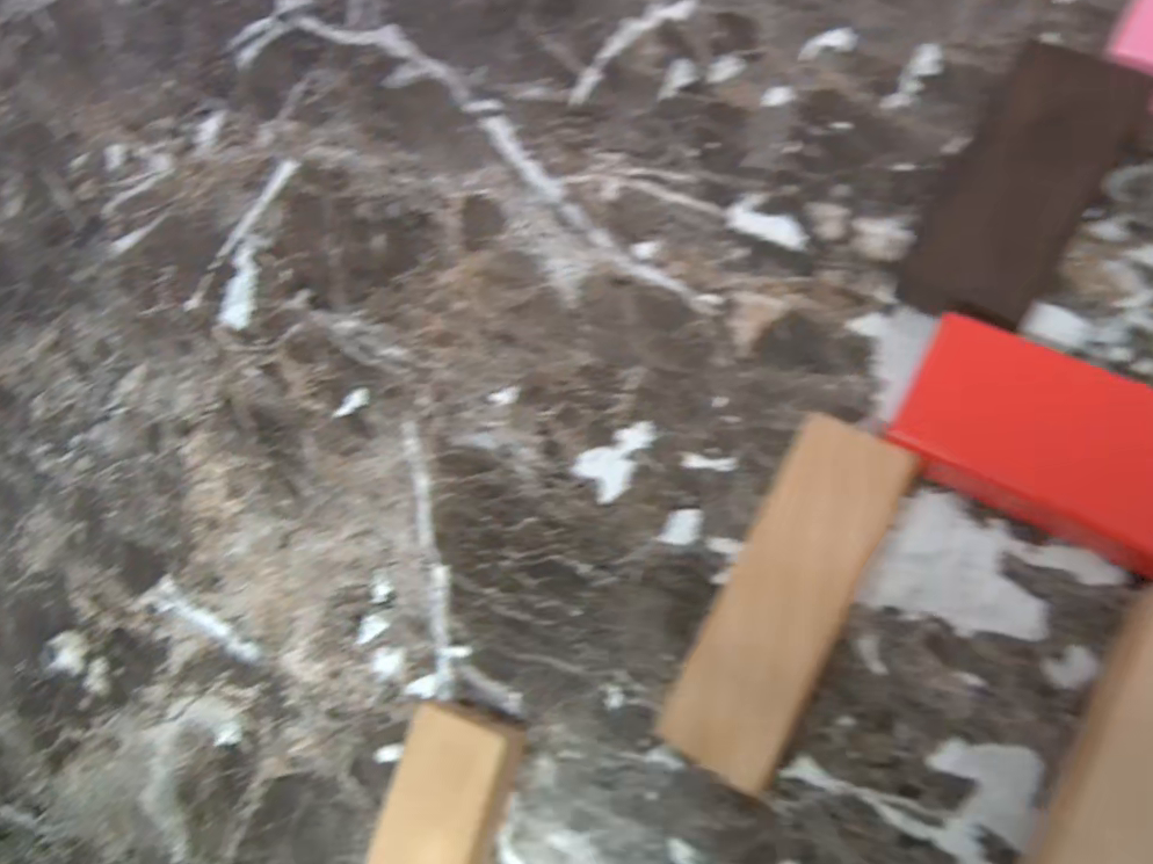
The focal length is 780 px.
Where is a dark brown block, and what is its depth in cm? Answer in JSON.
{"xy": [1019, 188], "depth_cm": 17.0}
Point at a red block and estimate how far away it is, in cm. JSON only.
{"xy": [1103, 459], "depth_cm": 15.3}
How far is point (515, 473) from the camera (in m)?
0.206
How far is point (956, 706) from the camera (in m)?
0.165
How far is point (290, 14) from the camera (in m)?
0.268
